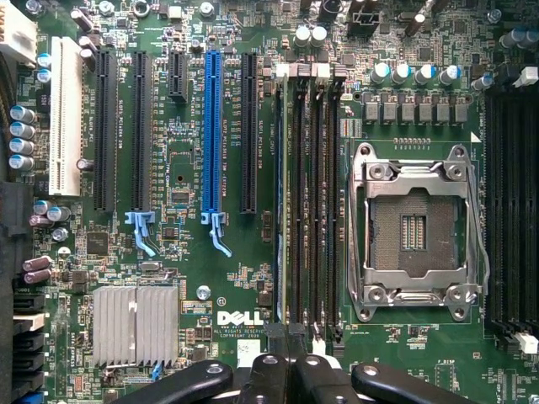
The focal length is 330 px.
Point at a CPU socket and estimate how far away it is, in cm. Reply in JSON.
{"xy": [414, 222], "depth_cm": 19.3}
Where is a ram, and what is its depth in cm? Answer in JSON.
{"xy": [280, 211], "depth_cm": 19.0}
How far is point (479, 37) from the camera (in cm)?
19.8
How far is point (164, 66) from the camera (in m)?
0.194
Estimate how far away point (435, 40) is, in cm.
19.7
